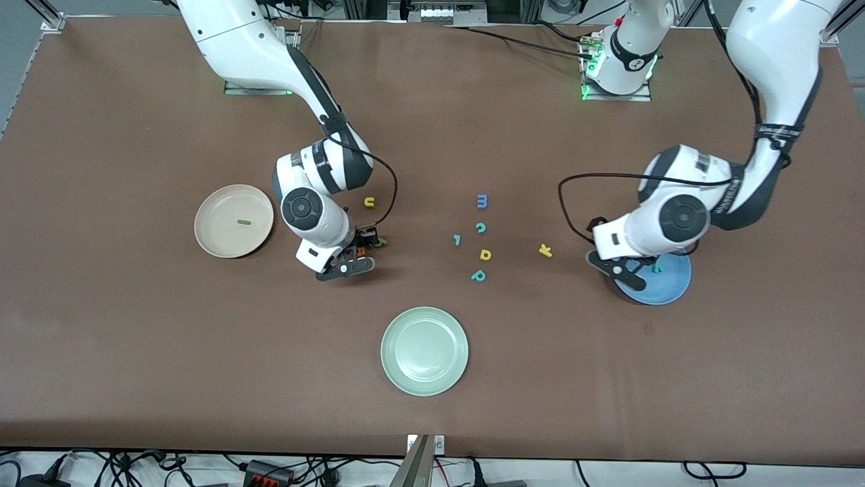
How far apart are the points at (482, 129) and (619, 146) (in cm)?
37.7
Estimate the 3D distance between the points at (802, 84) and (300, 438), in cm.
109.4
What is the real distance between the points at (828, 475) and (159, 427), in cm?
146.2
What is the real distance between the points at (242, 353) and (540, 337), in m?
0.700
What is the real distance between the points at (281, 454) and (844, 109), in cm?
173.9
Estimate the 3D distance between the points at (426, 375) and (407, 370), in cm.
4.5
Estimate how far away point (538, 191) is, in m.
1.165
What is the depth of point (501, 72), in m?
1.279
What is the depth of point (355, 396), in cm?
100.0
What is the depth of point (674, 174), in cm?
67.8
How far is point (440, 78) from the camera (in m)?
1.270
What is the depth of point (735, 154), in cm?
119.6
